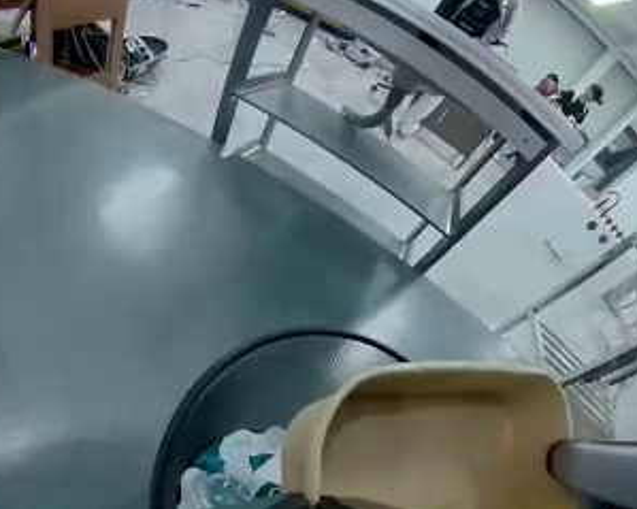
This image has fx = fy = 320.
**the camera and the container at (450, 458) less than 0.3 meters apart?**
Yep

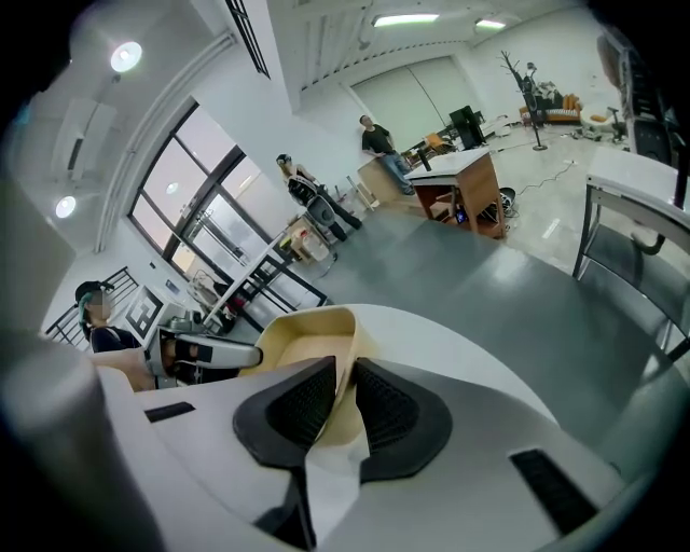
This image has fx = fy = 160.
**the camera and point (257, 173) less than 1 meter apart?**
Nope

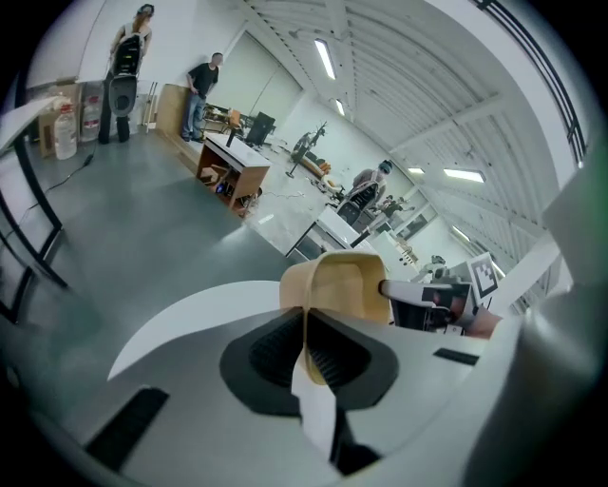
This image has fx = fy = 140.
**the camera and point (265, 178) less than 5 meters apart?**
Yep

